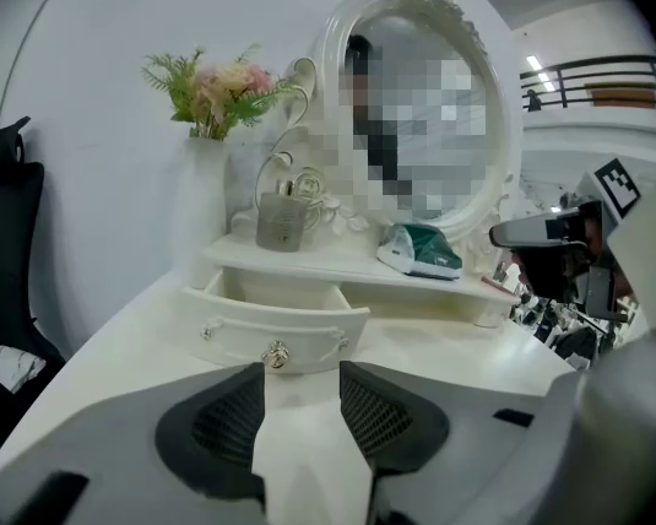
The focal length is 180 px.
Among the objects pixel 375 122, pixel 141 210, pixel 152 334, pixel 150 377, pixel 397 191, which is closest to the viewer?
pixel 150 377

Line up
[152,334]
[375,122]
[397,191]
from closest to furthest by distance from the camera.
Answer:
[152,334]
[375,122]
[397,191]

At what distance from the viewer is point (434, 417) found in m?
0.044

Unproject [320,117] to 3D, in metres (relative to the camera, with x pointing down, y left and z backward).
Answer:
(-0.240, 0.006, -0.265)

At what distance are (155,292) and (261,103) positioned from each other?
0.321 meters

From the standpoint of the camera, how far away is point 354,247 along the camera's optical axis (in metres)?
0.359

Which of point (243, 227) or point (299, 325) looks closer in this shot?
point (299, 325)

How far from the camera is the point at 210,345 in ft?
0.464

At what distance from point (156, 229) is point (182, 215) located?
3.90 inches

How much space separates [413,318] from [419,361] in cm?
13.0

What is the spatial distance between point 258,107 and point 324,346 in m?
0.307

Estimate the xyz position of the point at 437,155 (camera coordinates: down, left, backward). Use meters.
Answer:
(-0.267, -0.277, -0.405)

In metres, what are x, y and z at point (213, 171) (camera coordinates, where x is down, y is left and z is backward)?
(-0.144, 0.170, -0.237)

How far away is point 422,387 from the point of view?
0.064 metres

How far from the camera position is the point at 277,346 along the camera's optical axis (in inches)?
5.72

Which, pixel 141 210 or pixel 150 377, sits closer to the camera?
pixel 150 377

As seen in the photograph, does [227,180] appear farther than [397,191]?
No

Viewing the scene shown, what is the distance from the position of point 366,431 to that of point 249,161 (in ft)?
1.271

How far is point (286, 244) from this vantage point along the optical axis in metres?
0.248

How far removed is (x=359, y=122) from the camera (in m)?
0.307

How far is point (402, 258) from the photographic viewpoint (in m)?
0.293

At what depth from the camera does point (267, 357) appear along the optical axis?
0.478ft

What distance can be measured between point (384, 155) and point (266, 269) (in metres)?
0.330
